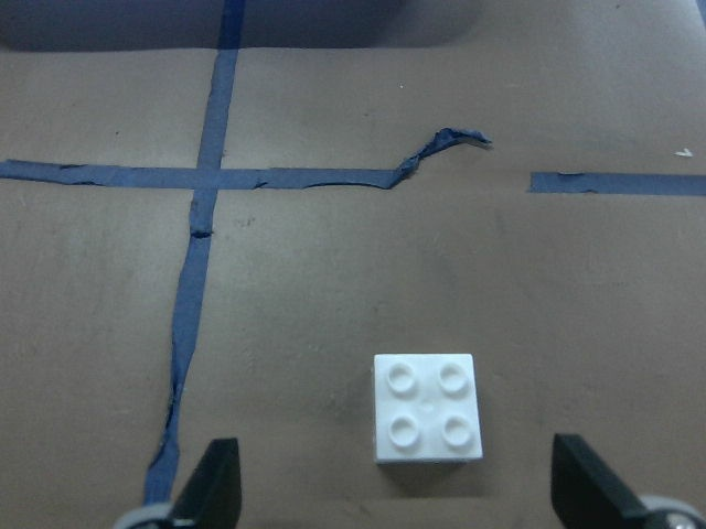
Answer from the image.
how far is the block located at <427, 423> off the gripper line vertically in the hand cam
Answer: 1.0 cm up in the tool frame.
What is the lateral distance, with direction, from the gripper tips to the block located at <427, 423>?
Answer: Best guess: 1.0 cm to the right.
